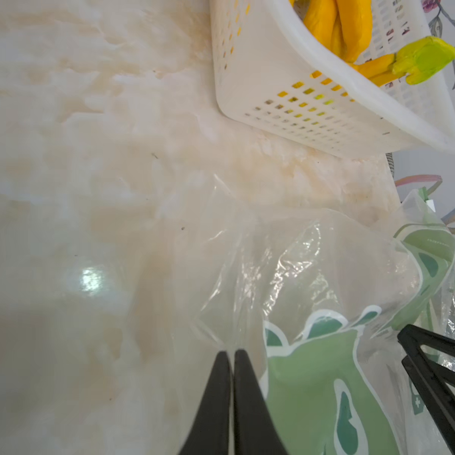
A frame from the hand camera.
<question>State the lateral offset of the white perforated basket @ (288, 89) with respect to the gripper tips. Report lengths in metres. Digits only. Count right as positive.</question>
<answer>+0.036</answer>
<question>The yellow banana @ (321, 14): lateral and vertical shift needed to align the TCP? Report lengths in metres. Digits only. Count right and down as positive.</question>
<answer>[+0.100, -0.153]</answer>
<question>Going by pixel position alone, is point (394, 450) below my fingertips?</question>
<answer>yes</answer>
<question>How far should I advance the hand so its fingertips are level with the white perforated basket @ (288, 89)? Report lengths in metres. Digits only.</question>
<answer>0.124</answer>
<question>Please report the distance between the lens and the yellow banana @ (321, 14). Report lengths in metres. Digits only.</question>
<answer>0.290</answer>
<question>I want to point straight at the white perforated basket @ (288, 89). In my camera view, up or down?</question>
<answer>up</answer>
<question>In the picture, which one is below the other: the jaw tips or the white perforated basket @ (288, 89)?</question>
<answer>the jaw tips</answer>
